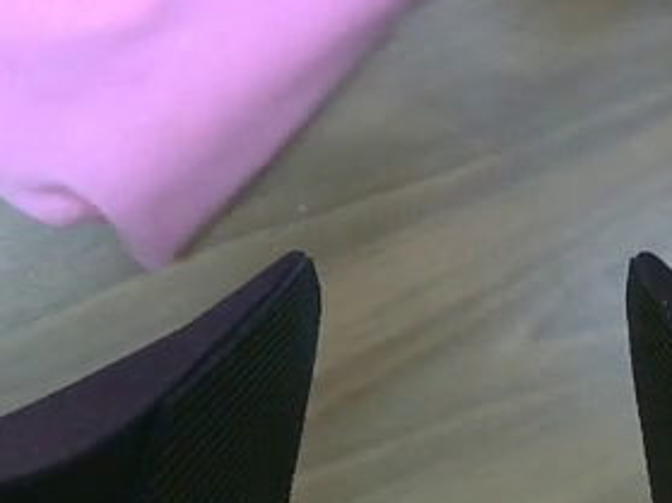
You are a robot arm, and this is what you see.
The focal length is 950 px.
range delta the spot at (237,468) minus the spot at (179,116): -8.8 centimetres.
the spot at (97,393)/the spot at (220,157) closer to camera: The spot at (97,393).
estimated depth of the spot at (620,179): 22.8 centimetres.
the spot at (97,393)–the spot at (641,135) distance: 16.8 centimetres.
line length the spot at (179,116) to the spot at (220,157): 1.3 centimetres.
